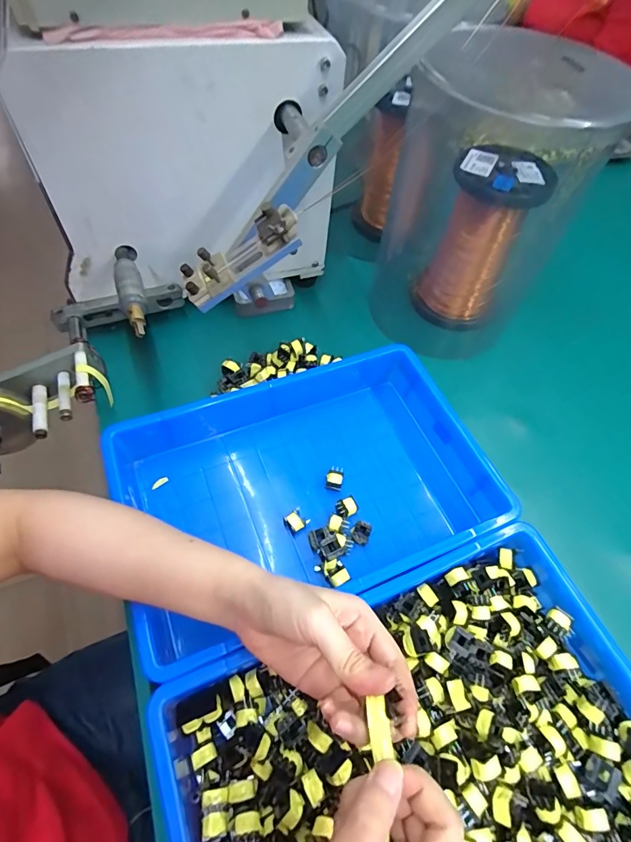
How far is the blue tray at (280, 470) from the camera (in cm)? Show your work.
Edges: (140, 657), (512, 491)
True span: about 44.7 cm
Apparent span = sqrt((512 - 140)^2 + (657 - 491)^2) = 407 px
Focal length: about 420 px
Distance from the camera = focal length * true span / apparent span = 420 * 44.7 / 407 = 46.1 cm
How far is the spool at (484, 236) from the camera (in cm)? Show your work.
Edges: (519, 149), (427, 319)
True span: about 27.2 cm
Apparent span = sqrt((519 - 427)^2 + (319 - 149)^2) = 193 px
Distance from the camera = focal length * true span / apparent span = 420 * 27.2 / 193 = 59.2 cm
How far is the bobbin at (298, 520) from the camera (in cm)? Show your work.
Edges: (291, 533), (309, 520)
True span: about 2.4 cm
Apparent span = sqrt((309 - 291)^2 + (533 - 520)^2) = 22 px
Distance from the camera = focal length * true span / apparent span = 420 * 2.4 / 22 = 45.8 cm
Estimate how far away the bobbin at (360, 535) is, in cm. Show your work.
Edges: (364, 521), (356, 545)
True span: about 2.6 cm
Apparent span = sqrt((364 - 356)^2 + (545 - 521)^2) = 25 px
Distance from the camera = focal length * true span / apparent span = 420 * 2.6 / 25 = 43.7 cm
